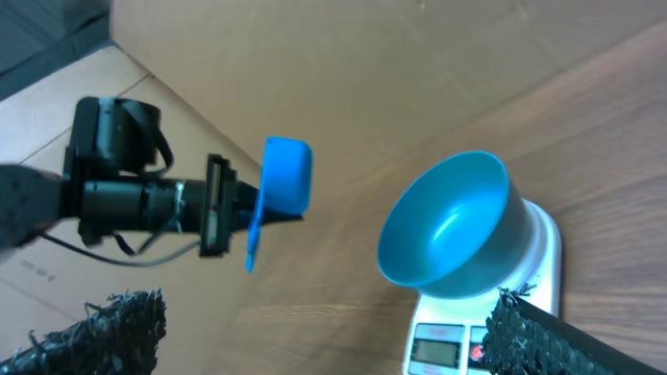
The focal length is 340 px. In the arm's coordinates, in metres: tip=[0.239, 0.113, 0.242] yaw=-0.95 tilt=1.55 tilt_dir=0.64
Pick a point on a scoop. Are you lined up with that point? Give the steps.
Scoop: pixel (283, 180)
Where the gripper would land if lowered vertically: below the picture
Offset right in the picture ≈ -0.084 m
Offset up in the picture ≈ 0.231 m
Picture right, in the arm's axes = (cos(yaw), sin(yaw)) = (cos(-0.95), sin(-0.95)) = (0.582, -0.813)
Picture up, in the arm's axes = (-sin(yaw), cos(yaw)) = (0.813, 0.582)
Move = offset right × picture right + offset up × picture up = -0.084 × (0.582, -0.813) + 0.231 × (0.813, 0.582) = (0.139, 0.203) m
Target = tip + move = (0.239, 0.113) + (0.139, 0.203) = (0.378, 0.316) m
Length of the move = √(0.139² + 0.203²) = 0.246 m
Lined up (within 0.02 m)? 0.246 ≥ 0.02, so no
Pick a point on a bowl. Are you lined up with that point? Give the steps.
Bowl: pixel (448, 223)
Where the gripper would land if lowered vertically: below the picture
Offset right in the picture ≈ -0.014 m
Offset up in the picture ≈ 0.286 m
Picture right, in the arm's axes = (cos(yaw), sin(yaw)) = (cos(-0.95), sin(-0.95)) = (0.582, -0.813)
Picture up, in the arm's axes = (-sin(yaw), cos(yaw)) = (0.813, 0.582)
Move = offset right × picture right + offset up × picture up = -0.014 × (0.582, -0.813) + 0.286 × (0.813, 0.582) = (0.224, 0.178) m
Target = tip + move = (0.239, 0.113) + (0.224, 0.178) = (0.463, 0.291) m
Length of the move = √(0.224² + 0.178²) = 0.286 m
Lined up (within 0.02 m)? 0.286 ≥ 0.02, so no
